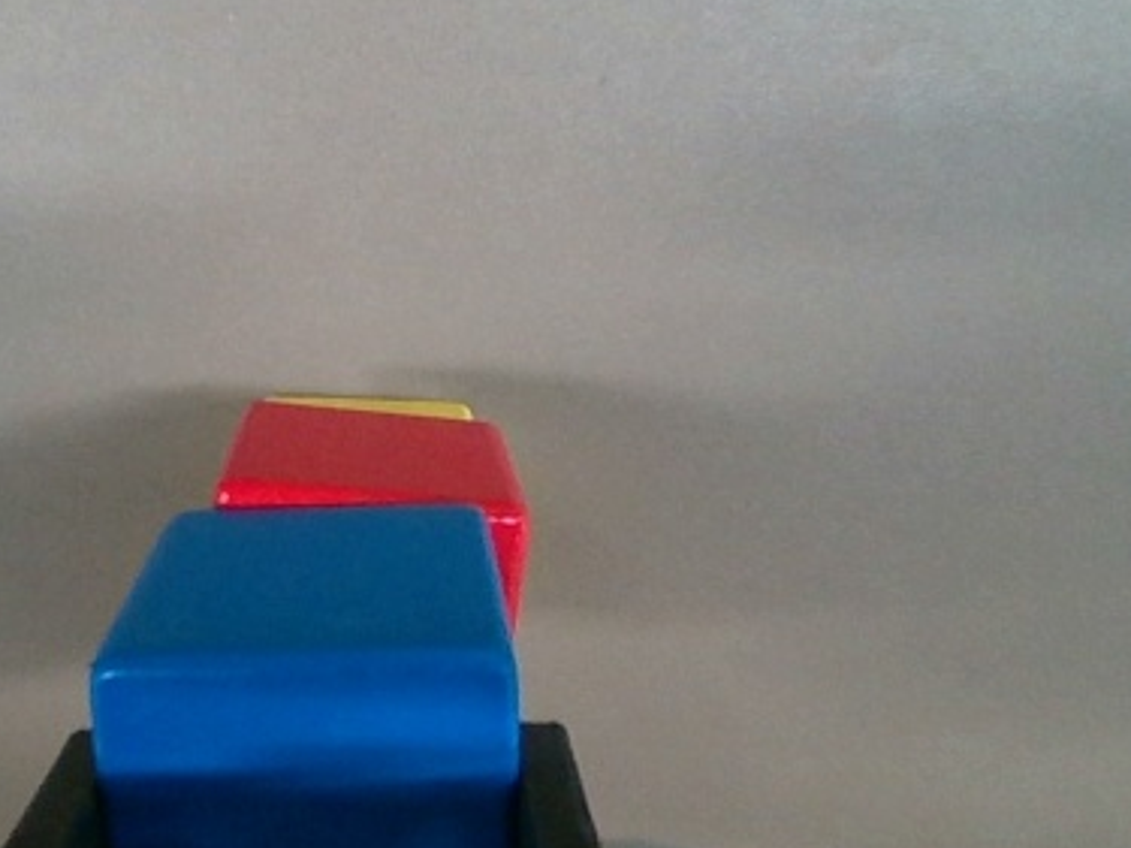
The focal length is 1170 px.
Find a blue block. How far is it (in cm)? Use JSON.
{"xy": [303, 674], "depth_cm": 13.1}
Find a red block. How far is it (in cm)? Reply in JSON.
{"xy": [297, 454], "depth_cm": 19.7}
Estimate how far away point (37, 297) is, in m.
0.268
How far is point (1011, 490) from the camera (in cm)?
28.4
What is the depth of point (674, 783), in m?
0.301
